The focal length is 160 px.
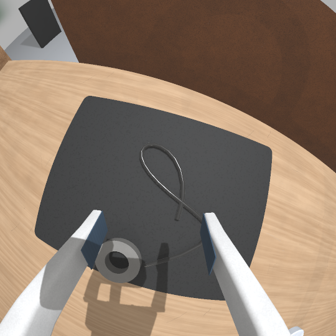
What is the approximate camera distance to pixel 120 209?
20.9cm

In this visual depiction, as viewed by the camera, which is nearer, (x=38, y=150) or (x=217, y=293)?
(x=217, y=293)

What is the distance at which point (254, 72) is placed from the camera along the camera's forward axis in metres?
0.436

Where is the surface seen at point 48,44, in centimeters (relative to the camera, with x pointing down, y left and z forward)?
(-185.3, 179.1, 145.1)

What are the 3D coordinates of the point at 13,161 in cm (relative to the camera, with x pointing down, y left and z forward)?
(-1.1, 30.3, 21.5)

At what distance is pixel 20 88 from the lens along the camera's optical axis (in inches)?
10.10

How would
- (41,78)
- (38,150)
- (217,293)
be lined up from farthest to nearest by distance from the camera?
(41,78) → (38,150) → (217,293)

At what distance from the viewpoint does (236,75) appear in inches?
19.23

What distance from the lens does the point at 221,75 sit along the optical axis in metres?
0.522

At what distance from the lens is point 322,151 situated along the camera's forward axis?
56.9 cm

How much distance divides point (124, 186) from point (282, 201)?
0.255 m

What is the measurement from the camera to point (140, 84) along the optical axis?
0.849 feet

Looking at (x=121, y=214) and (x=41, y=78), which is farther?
(x=41, y=78)

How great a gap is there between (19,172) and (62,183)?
116 millimetres

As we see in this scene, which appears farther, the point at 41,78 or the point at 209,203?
the point at 41,78

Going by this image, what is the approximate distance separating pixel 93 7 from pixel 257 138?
2.306 ft

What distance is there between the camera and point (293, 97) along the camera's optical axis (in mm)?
433

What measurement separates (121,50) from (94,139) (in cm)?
57.9

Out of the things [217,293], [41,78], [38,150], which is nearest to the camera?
[217,293]

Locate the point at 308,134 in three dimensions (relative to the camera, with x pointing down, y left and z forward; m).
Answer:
(-0.153, -0.651, 0.543)

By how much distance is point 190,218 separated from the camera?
0.210 meters

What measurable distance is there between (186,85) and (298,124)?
21.20 inches

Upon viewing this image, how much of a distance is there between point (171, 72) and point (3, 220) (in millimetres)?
743
